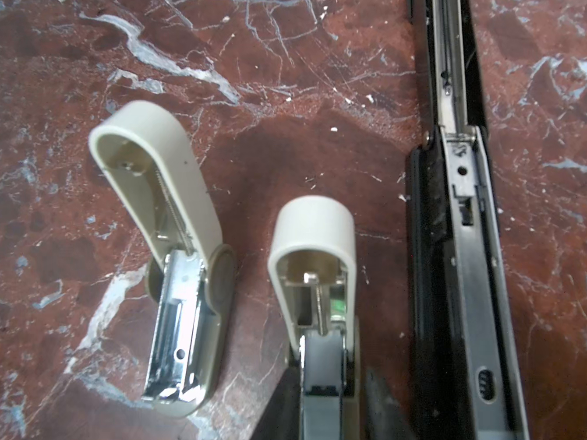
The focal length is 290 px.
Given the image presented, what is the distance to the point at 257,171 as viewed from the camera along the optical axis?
0.509 ft

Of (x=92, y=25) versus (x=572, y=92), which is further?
(x=92, y=25)

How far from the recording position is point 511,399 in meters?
0.088

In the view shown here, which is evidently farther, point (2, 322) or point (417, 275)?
point (2, 322)

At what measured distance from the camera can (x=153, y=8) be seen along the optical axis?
196mm

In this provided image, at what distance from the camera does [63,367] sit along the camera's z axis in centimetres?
14.9

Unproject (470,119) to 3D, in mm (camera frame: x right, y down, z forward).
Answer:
(74, -39, 115)

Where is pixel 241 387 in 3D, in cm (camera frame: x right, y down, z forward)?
(-2.1, 6.7, 13.3)

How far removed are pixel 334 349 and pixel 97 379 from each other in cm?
11.3

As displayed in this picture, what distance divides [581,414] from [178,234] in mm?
172

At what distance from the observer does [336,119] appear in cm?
15.4

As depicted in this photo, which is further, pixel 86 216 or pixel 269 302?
pixel 86 216

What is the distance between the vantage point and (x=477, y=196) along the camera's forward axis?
0.107m

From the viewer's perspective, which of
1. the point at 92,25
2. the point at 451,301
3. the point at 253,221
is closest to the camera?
the point at 451,301

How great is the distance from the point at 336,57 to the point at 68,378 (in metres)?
0.198

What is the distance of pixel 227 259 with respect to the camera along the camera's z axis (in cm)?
13.2

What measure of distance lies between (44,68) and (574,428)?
0.320 metres

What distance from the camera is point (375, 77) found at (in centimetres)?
15.7

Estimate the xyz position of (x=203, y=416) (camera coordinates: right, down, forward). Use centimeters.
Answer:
(-3.7, 7.8, 13.3)

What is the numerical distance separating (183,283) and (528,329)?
5.70 inches

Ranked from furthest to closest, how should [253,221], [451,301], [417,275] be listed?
1. [253,221]
2. [417,275]
3. [451,301]

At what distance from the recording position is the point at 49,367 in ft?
0.492

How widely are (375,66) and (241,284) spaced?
12.9 centimetres
